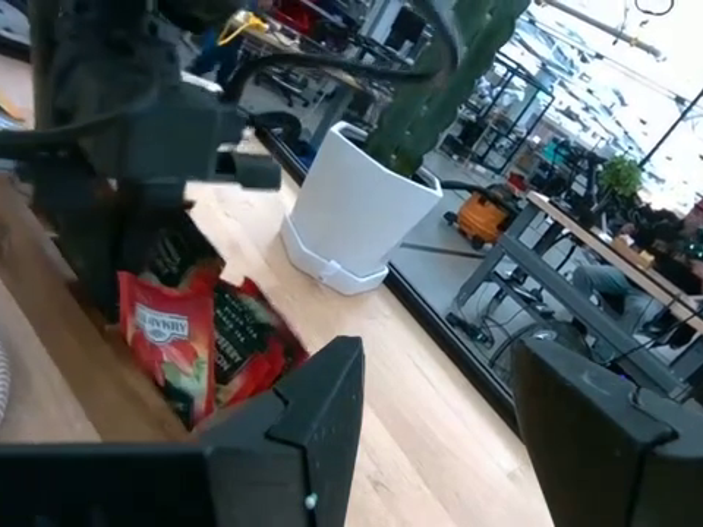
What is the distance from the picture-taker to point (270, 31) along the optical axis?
2397mm

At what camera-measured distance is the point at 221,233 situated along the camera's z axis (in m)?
0.477

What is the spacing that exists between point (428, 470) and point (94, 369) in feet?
0.798

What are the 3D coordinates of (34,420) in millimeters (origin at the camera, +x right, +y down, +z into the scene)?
(-156, 78, 246)

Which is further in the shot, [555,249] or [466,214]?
[466,214]

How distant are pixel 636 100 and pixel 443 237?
1.985 metres

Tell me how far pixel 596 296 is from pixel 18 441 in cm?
275.4

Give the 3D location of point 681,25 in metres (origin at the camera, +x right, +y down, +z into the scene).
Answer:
(2.644, -1.910, 3.552)

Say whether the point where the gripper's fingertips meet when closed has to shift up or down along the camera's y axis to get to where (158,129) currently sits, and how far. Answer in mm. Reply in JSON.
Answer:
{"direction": "up", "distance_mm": 73}

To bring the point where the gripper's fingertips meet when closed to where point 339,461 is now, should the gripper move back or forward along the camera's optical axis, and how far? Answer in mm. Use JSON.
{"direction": "back", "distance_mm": 30}

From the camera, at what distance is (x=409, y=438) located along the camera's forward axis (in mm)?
377

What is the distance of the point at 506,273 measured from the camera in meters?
2.810

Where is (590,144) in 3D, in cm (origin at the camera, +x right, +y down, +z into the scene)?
(208.2, -103.8, 394.1)

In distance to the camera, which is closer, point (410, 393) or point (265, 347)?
point (265, 347)

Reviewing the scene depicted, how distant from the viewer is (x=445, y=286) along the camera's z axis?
3.006 meters

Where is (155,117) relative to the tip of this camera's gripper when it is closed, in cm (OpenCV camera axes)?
(-9.7, -7.7, 8.6)

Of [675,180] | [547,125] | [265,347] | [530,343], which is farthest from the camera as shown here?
[547,125]

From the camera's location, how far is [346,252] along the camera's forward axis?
48.6cm

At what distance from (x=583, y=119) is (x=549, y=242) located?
1.952 meters

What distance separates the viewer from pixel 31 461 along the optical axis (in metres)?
0.037

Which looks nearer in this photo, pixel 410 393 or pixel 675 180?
pixel 410 393

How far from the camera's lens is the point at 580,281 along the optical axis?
260.1cm

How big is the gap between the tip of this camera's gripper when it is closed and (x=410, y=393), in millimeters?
338

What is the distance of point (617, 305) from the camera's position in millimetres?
2468

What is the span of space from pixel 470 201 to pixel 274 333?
12.916ft

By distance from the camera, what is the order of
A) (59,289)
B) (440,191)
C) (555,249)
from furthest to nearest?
(555,249)
(440,191)
(59,289)
